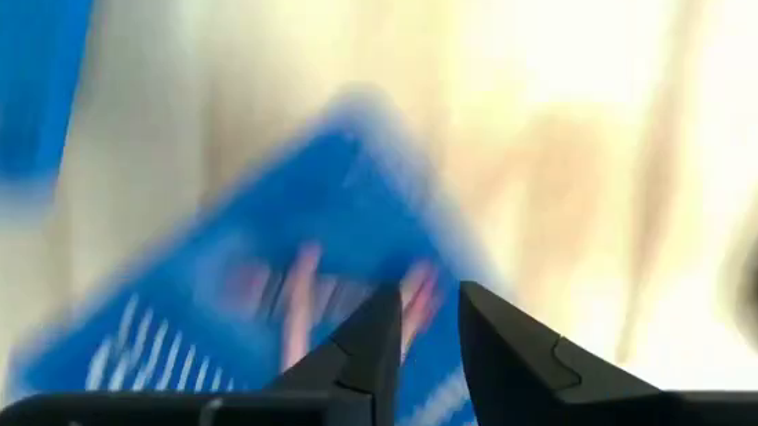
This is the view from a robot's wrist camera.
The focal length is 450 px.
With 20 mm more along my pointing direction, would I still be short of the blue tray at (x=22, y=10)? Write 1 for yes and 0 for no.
1

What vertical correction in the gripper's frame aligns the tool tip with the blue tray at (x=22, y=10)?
It's 6.8 cm up in the gripper's frame.

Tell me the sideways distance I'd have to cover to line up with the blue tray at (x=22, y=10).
Probably 11.7 cm left.

